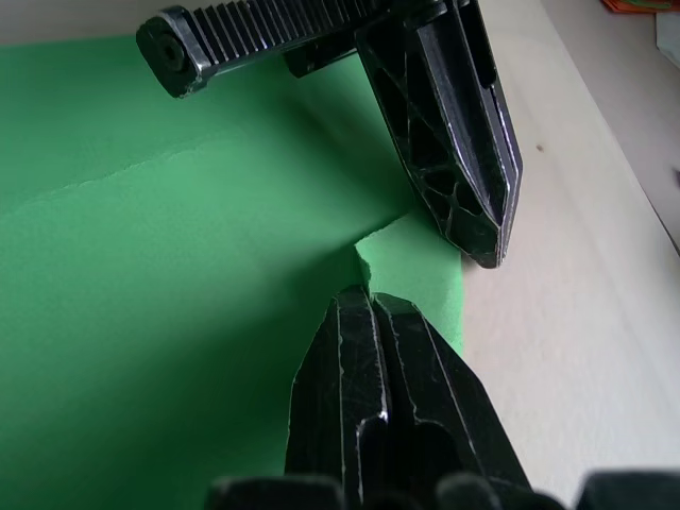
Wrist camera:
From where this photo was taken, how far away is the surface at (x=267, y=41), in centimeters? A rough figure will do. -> Its depth is about 8 centimeters.
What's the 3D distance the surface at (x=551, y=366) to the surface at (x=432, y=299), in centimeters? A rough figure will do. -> About 5 centimeters apart.
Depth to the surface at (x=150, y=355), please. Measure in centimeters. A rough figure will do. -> 8 centimeters, roughly.
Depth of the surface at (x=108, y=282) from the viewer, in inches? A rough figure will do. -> Looks like 3 inches.
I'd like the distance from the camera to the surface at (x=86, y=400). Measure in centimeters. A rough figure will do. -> About 7 centimeters.
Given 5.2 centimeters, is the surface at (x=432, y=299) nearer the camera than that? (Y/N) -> N
